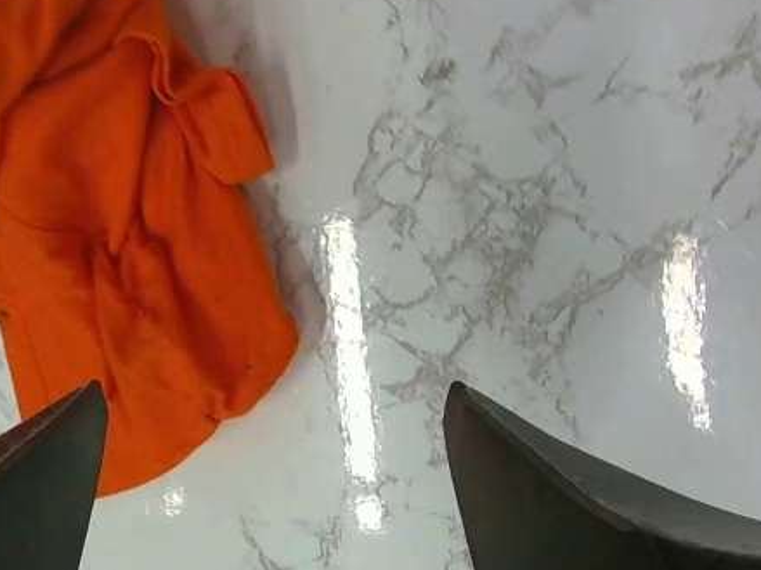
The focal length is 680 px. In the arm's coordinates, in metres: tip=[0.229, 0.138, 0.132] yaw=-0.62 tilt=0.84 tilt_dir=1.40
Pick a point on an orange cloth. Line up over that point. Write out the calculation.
Orange cloth: at (54, 160)
Going straight down, the gripper lands at: (415, 324)
Gap right in the picture ≈ -0.129 m
Gap up in the picture ≈ 0.063 m
Picture right, in the arm's axes = (cos(yaw), sin(yaw)) = (cos(-0.62), sin(-0.62)) = (0.814, -0.581)
Picture up, in the arm's axes = (-sin(yaw), cos(yaw)) = (0.581, 0.814)
Move = gap right × picture right + gap up × picture up = -0.129 × (0.814, -0.581) + 0.063 × (0.581, 0.814) = (-0.068, 0.126) m
New position = tip + move = (0.229, 0.138) + (-0.068, 0.126) = (0.161, 0.264) m
Length of the move = √((-0.068)² + 0.126²) = 0.143 m
Lined up before the move (within 0.02 m)? 0.143 ≥ 0.02, so no
